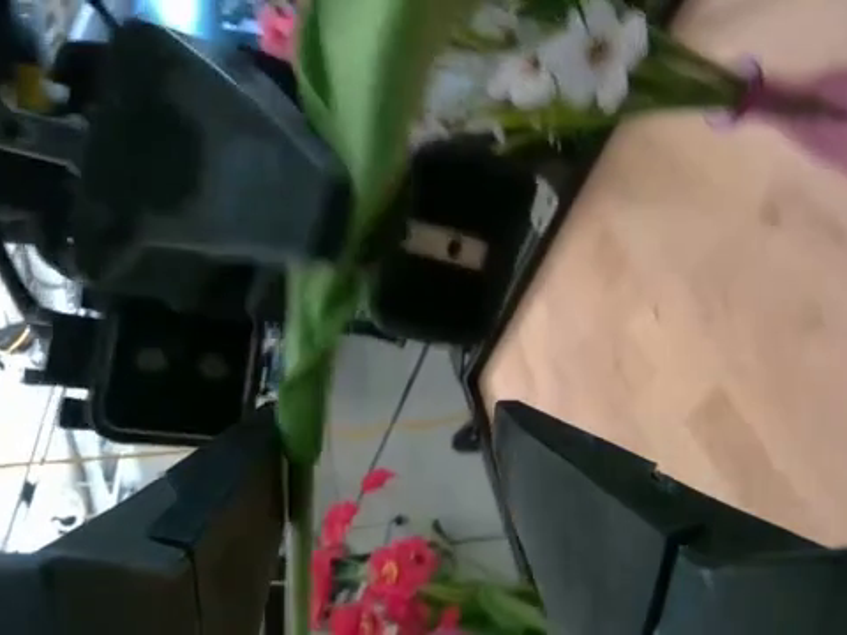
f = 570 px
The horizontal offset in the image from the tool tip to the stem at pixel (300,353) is 19mm left.
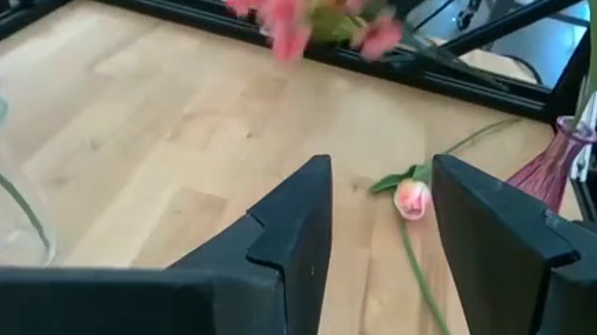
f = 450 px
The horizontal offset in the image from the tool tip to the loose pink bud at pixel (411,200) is 62mm right.
